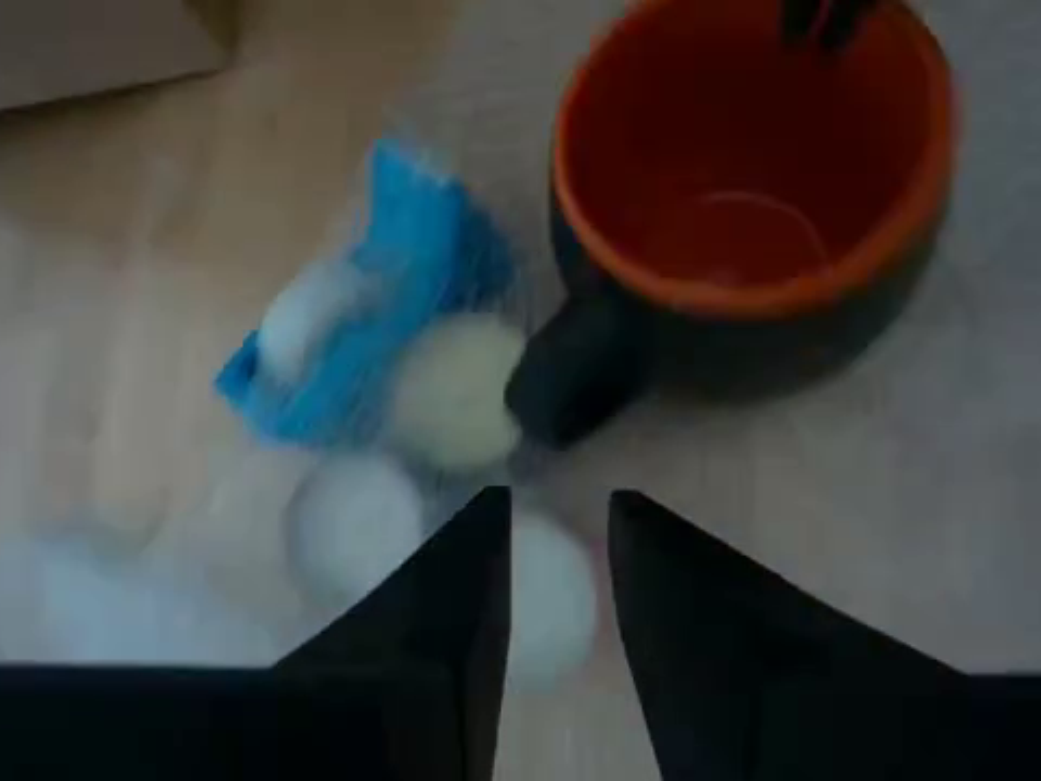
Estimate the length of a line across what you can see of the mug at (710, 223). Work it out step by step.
Actual size: about 8.5 cm
Endpoints: (551, 223), (937, 223)
Apparent size = 937 - 551 = 386 px
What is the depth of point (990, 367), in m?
0.227
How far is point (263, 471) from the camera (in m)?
0.313
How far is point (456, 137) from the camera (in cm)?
31.4
